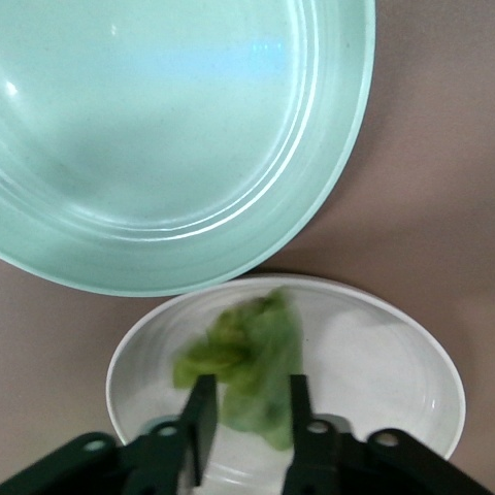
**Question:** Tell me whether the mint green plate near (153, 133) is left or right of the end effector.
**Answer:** Left

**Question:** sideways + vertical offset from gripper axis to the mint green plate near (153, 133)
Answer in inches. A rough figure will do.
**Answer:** Left 2in, then up 4in

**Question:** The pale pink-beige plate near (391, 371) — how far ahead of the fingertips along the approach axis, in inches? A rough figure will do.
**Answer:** 2in

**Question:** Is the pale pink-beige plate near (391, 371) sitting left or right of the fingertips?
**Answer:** Right

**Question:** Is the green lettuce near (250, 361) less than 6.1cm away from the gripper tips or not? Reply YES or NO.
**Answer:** YES

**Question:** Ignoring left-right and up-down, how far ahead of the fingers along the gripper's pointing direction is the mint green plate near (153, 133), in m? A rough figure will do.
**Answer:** 0.01m

